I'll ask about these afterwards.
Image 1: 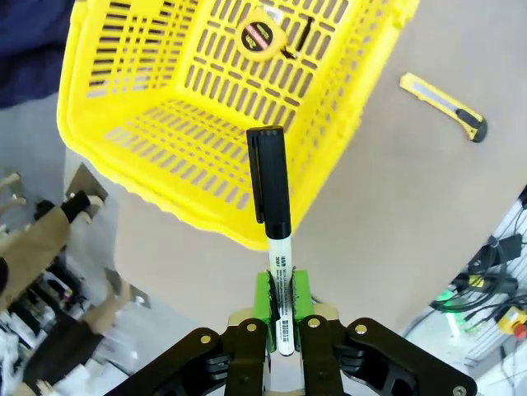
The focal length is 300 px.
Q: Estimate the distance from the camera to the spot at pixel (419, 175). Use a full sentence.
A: The camera sees the spot at pixel (419, 175) at a depth of 37.6 centimetres.
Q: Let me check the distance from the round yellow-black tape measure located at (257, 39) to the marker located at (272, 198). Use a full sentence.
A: The 3D distance between the round yellow-black tape measure located at (257, 39) and the marker located at (272, 198) comes to 27.9 centimetres.
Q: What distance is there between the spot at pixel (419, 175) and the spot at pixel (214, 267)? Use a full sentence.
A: The spot at pixel (419, 175) and the spot at pixel (214, 267) sit about 38.1 centimetres from each other.
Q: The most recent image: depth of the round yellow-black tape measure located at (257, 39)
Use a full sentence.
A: The round yellow-black tape measure located at (257, 39) appears at a camera distance of 32.5 centimetres.
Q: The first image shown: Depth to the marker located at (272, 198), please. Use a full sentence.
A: The distance between the lens and the marker located at (272, 198) is 12.2 centimetres.
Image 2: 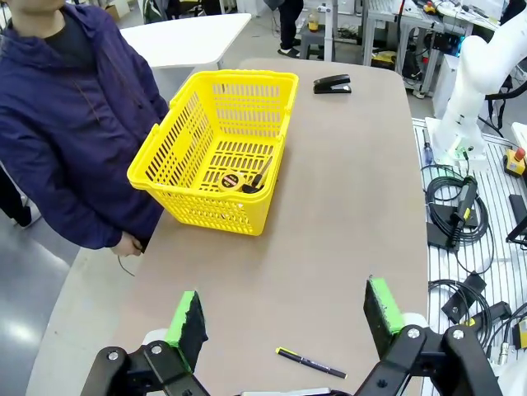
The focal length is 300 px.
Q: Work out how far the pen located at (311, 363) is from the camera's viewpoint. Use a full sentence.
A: The camera is separated from the pen located at (311, 363) by 45.4 centimetres.
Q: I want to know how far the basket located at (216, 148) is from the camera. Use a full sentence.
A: Relative to the camera, the basket located at (216, 148) sits at a depth of 76.6 centimetres.
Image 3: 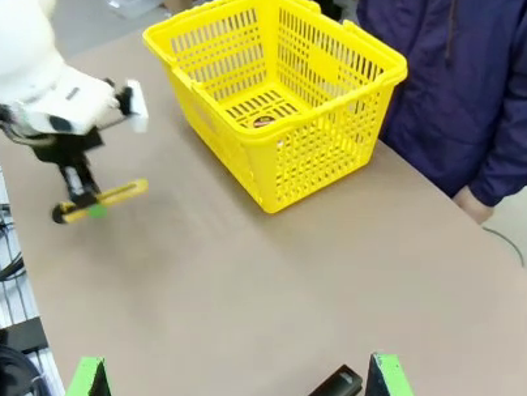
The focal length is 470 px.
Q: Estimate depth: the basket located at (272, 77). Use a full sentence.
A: Seen from the camera, the basket located at (272, 77) lies at a depth of 87.6 centimetres.
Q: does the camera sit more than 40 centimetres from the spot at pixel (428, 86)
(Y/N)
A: Y
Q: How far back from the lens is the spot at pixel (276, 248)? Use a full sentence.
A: The spot at pixel (276, 248) lies at roughly 64.7 centimetres from the camera.
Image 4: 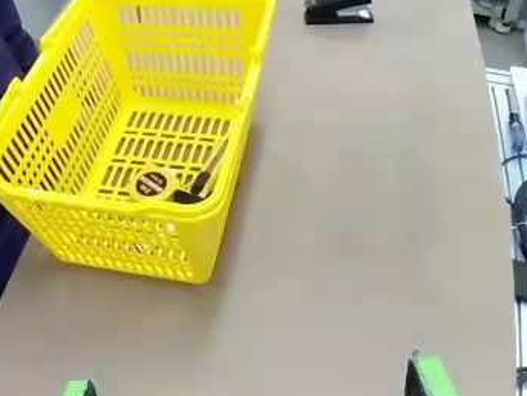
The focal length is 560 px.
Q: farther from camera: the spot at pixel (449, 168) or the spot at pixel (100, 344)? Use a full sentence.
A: As for the spot at pixel (449, 168) and the spot at pixel (100, 344), the farther away is the spot at pixel (449, 168).
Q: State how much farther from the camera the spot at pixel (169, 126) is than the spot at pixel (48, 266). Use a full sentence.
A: The depth of the spot at pixel (169, 126) minus the depth of the spot at pixel (48, 266) comes out to 13.3 centimetres.
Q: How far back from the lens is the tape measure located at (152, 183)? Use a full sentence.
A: Seen from the camera, the tape measure located at (152, 183) lies at a depth of 67.2 centimetres.
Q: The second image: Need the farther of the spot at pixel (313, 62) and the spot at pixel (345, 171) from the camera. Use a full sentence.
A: Looking at the spot at pixel (313, 62) and the spot at pixel (345, 171), the one further back is the spot at pixel (313, 62).
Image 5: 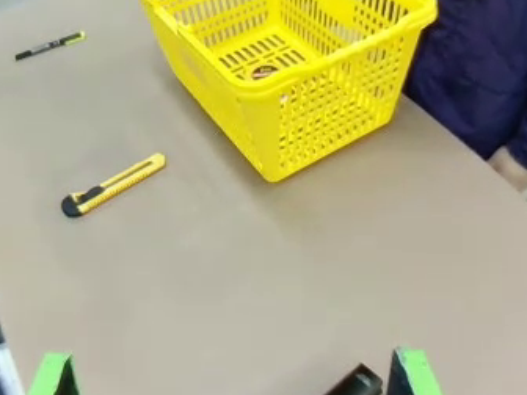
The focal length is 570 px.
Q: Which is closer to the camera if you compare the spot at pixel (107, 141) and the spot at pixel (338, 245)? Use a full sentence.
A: Depth-wise, of the spot at pixel (107, 141) and the spot at pixel (338, 245), the nearer is the spot at pixel (338, 245).
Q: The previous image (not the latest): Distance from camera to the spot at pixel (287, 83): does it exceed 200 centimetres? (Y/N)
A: N
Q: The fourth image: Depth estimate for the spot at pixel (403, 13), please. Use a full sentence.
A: Looking through the camera, the spot at pixel (403, 13) is about 94.5 centimetres away.
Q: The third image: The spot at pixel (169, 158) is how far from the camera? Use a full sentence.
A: In camera coordinates, the spot at pixel (169, 158) has a depth of 78.9 centimetres.
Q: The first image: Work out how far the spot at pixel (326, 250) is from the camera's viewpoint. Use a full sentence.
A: The spot at pixel (326, 250) is at a depth of 46.3 centimetres.
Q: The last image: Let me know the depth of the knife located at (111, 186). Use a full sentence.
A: Looking through the camera, the knife located at (111, 186) is about 69.5 centimetres away.
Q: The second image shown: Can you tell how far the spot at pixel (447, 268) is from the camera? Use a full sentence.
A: The camera's distance to the spot at pixel (447, 268) comes out to 66.6 centimetres.
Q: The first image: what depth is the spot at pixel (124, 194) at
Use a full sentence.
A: Relative to the camera, the spot at pixel (124, 194) sits at a depth of 51.3 centimetres.
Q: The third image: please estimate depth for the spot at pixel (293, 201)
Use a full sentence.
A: From where the picture was taken, the spot at pixel (293, 201) is about 67.8 centimetres away.
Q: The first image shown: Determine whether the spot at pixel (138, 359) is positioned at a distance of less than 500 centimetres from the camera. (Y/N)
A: Y
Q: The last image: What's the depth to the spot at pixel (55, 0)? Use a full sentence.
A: Along the camera's viewing axis, the spot at pixel (55, 0) is 103.4 centimetres out.
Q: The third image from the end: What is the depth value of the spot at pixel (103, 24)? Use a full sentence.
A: In camera coordinates, the spot at pixel (103, 24) has a depth of 313.3 centimetres.
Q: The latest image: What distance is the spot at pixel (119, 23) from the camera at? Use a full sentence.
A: The z-distance from the camera to the spot at pixel (119, 23) is 94.8 centimetres.
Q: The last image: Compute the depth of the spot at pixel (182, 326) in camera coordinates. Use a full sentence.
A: Measured from the camera, the spot at pixel (182, 326) is 57.9 centimetres away.
